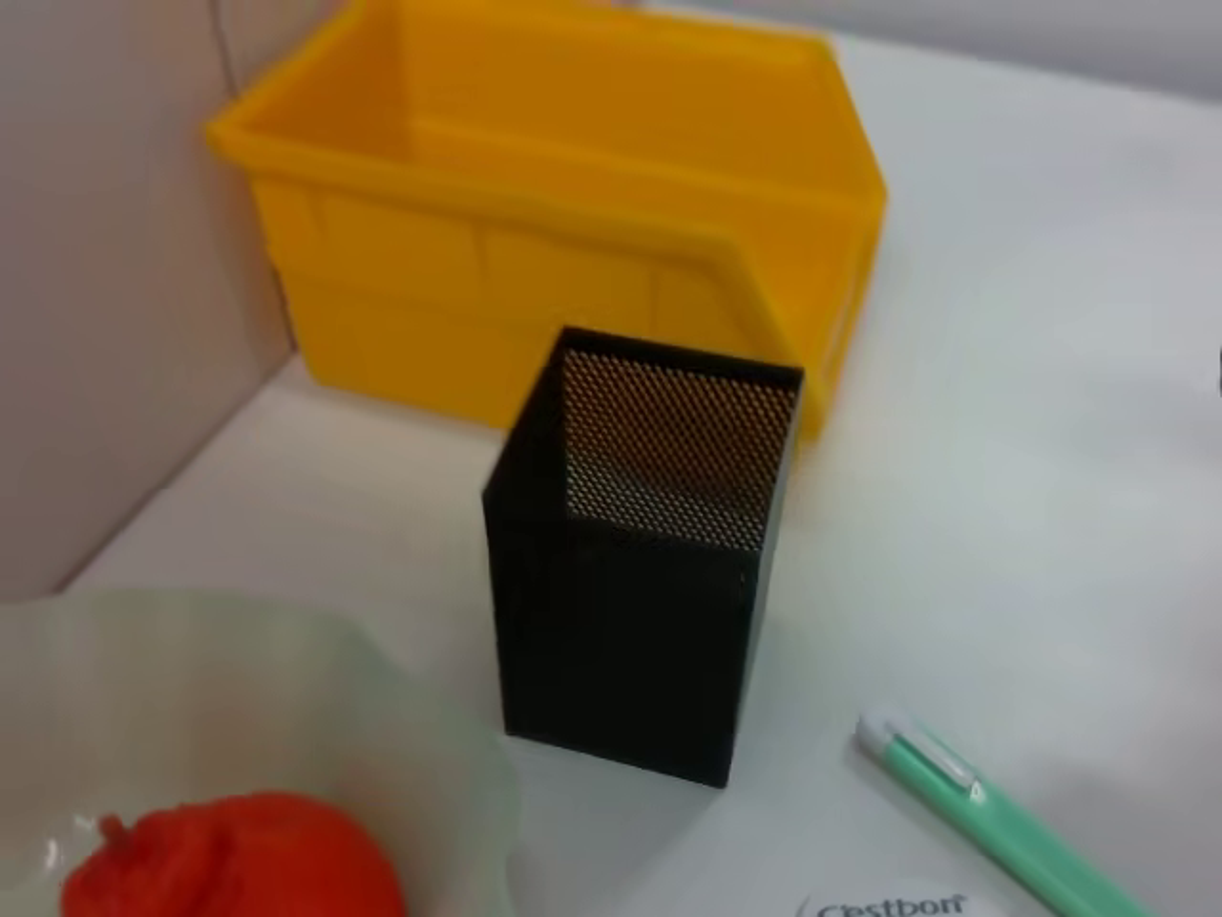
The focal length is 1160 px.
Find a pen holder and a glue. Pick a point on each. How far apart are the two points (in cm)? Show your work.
Pen holder: pixel (642, 574), depth ≈ 29.4 cm
Glue: pixel (995, 822), depth ≈ 33.9 cm
Gap in the image plane ≈ 12.8 cm
Depth gap = 33.9 - 29.4 = 4.5 cm
Total distance = √(gap in the image plane² + depth gap²) = √(12.8² + 4.5²) = 13.6 cm
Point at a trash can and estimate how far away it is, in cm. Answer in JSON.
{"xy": [571, 213], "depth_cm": 36.6}
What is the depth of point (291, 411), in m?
0.48
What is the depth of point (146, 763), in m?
0.35
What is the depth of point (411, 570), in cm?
41.9
